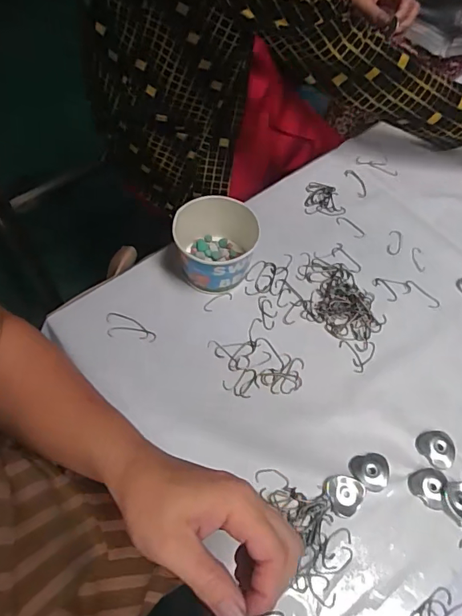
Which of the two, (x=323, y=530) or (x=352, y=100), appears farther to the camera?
(x=352, y=100)

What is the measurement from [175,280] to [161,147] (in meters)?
0.282

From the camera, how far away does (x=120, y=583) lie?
46.8cm

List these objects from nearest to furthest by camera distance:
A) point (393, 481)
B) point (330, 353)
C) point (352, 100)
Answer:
1. point (393, 481)
2. point (330, 353)
3. point (352, 100)

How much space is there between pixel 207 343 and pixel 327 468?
179 millimetres

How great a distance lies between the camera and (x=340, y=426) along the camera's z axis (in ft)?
1.527

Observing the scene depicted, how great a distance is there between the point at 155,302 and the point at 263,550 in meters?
0.328

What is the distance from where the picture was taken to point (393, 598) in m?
0.392

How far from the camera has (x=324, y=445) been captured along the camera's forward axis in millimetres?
456

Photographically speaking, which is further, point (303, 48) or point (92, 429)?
point (303, 48)

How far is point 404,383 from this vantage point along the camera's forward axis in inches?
19.40

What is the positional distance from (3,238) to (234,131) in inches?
31.15

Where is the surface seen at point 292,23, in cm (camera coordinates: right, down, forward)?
(6.9, -32.1, 51.7)

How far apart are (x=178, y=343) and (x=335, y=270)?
212 millimetres

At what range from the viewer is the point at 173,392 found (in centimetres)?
47.4

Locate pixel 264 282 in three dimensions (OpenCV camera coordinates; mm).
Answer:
(41, -31, 556)

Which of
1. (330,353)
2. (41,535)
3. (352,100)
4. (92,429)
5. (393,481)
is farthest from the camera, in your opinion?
(352,100)

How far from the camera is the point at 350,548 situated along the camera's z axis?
0.410 meters

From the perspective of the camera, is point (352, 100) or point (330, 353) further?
point (352, 100)

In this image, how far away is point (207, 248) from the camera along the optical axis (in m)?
0.557

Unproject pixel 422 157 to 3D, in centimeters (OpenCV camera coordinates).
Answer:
(28.3, -22.1, 67.5)

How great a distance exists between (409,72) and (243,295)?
1.081 ft

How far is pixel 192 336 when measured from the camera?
51.3cm
